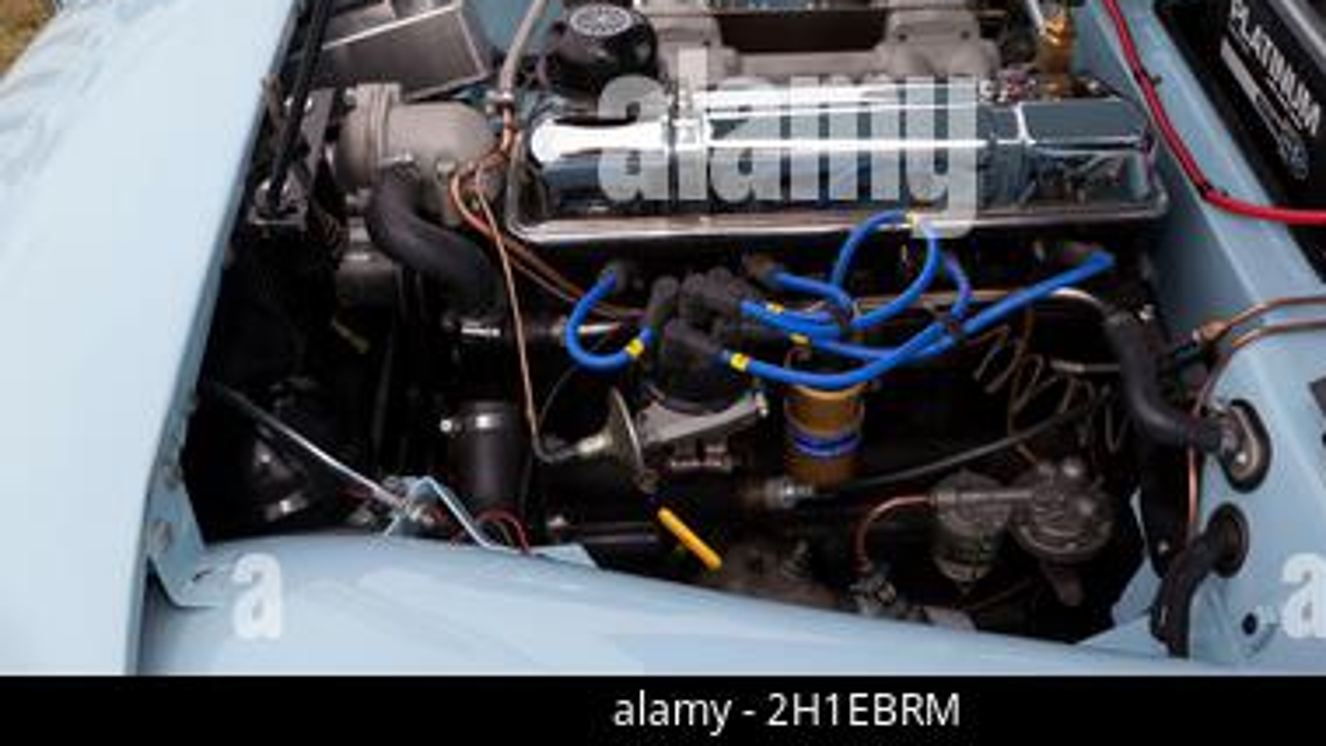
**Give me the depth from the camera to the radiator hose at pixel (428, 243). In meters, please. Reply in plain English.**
As far as I can tell, the radiator hose at pixel (428, 243) is 1.54 metres from the camera.

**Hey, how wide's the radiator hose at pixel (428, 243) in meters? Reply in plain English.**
The span of the radiator hose at pixel (428, 243) from edge to edge is 0.04 metres.

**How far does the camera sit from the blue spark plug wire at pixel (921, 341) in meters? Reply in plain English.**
The distance between the lens and the blue spark plug wire at pixel (921, 341) is 1.52 metres.

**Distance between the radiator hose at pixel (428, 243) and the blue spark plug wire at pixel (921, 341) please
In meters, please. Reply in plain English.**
Measured in 3D, the distance from the radiator hose at pixel (428, 243) to the blue spark plug wire at pixel (921, 341) is 0.35 metres.

